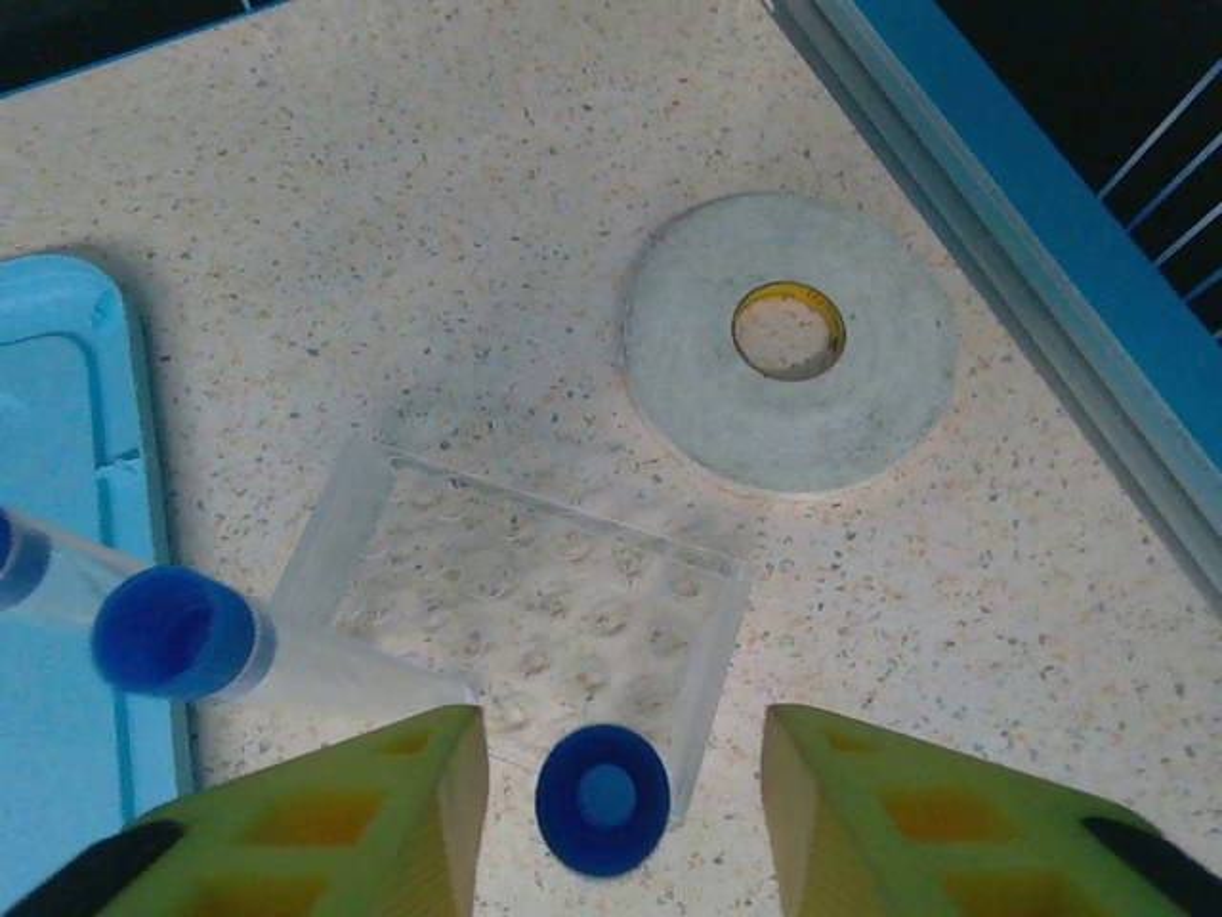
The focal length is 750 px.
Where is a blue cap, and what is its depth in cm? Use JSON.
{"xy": [176, 635], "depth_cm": 8.8}
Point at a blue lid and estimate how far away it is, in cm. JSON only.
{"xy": [23, 545], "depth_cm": 9.9}
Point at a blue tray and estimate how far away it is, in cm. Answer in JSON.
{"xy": [90, 755], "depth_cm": 23.2}
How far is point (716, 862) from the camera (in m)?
0.224
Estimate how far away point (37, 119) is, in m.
0.325
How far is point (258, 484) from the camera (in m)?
0.267
